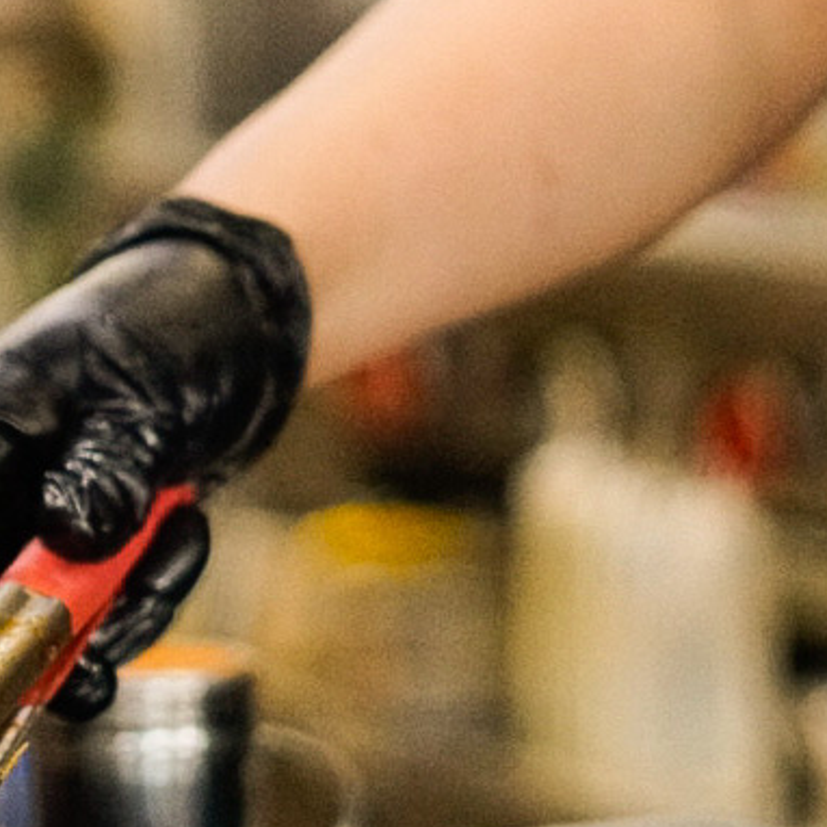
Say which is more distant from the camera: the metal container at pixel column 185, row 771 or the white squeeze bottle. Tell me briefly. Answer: Probably the white squeeze bottle.
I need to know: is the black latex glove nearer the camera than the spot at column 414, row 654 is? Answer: yes
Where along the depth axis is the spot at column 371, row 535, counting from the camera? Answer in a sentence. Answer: The camera is 10.2ft from the spot at column 371, row 535.
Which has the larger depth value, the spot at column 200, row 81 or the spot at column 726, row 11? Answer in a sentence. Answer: The more distant is the spot at column 200, row 81.
